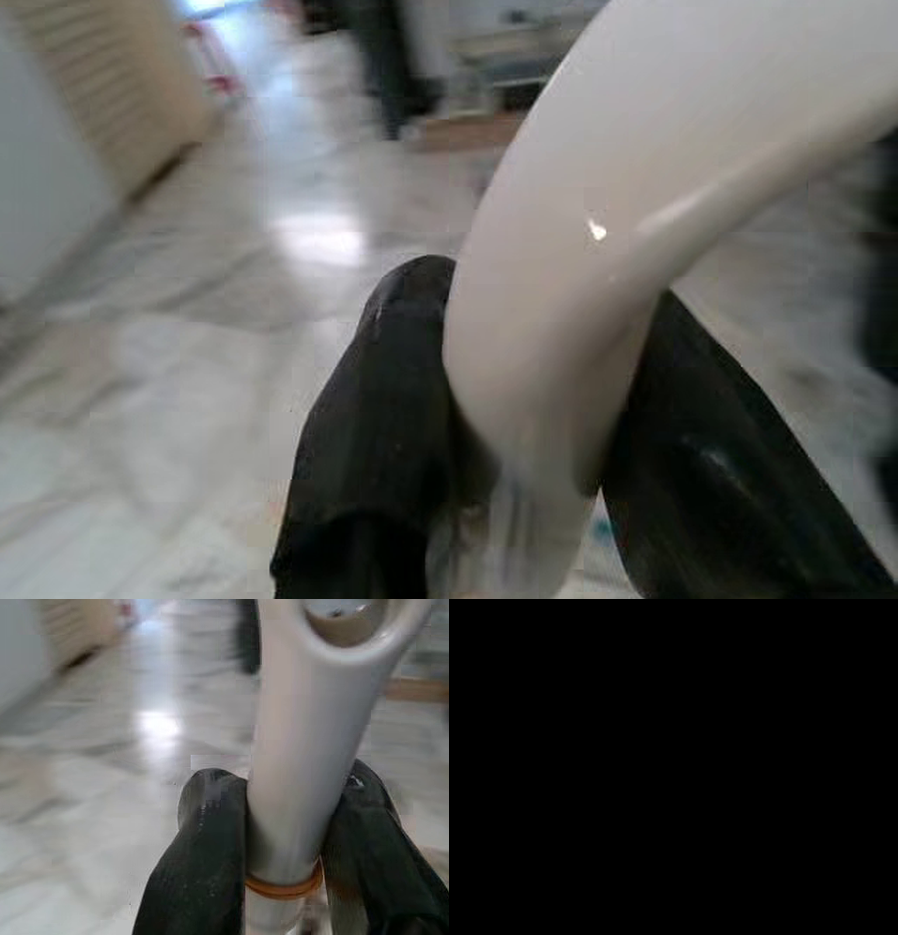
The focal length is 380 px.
Is point (259, 930) further away from the camera than point (236, 813)?
(A) No
(B) Yes
(B)
Give the depth of the broom handle located at (312, 722) relative to the camera.
(A) 3.1 cm
(B) 6.4 cm
(C) 13.1 cm
(B)
Find the depth of point (317, 832).
(A) 17.3 cm
(B) 8.2 cm
(C) 36.5 cm
(D) 77.0 cm
(B)
Point (11, 898): how much farther than point (271, 810)?
(A) 17.9 cm
(B) 30.8 cm
(C) 52.9 cm
(D) 91.0 cm
(D)
